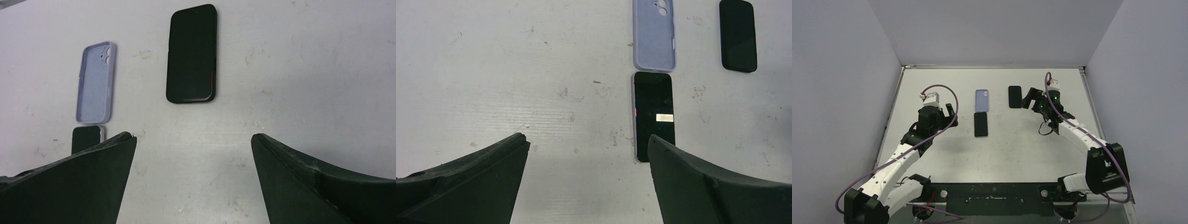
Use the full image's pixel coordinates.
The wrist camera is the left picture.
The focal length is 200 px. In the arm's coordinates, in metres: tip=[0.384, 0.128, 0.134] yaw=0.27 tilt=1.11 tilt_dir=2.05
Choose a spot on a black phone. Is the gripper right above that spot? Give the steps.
Black phone: pixel (192, 54)
Going straight down, the gripper lands at: (231, 143)
Error right in the image ≈ -0.051 m
Error up in the image ≈ 0.131 m
Image right, in the arm's axes = (cos(yaw), sin(yaw)) = (cos(0.27), sin(0.27)) = (0.964, 0.267)
Image up, in the arm's axes = (-sin(yaw), cos(yaw)) = (-0.267, 0.964)
Move = error right * image right + error up * image up = -0.051 * (0.964, 0.267) + 0.131 * (-0.267, 0.964) = (-0.084, 0.113) m
New position = tip + move = (0.384, 0.128) + (-0.084, 0.113) = (0.300, 0.241) m
Distance to move = sqrt((-0.084)^2 + 0.113^2) = 0.141 m
Lined up (within 0.02 m)? 0.141 >= 0.02, so no
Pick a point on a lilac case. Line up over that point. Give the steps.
Lilac case: pixel (96, 84)
Going straight down, the gripper lands at: (231, 143)
Error right in the image ≈ -0.246 m
Error up in the image ≈ 0.111 m
Image right, in the arm's axes = (cos(yaw), sin(yaw)) = (cos(0.27), sin(0.27)) = (0.964, 0.267)
Image up, in the arm's axes = (-sin(yaw), cos(yaw)) = (-0.267, 0.964)
Move = error right * image right + error up * image up = -0.246 * (0.964, 0.267) + 0.111 * (-0.267, 0.964) = (-0.267, 0.041) m
New position = tip + move = (0.384, 0.128) + (-0.267, 0.041) = (0.117, 0.169) m
Distance to move = sqrt((-0.267)^2 + 0.041^2) = 0.270 m
Already lined up (within 0.02 m)? 0.270 >= 0.02, so no
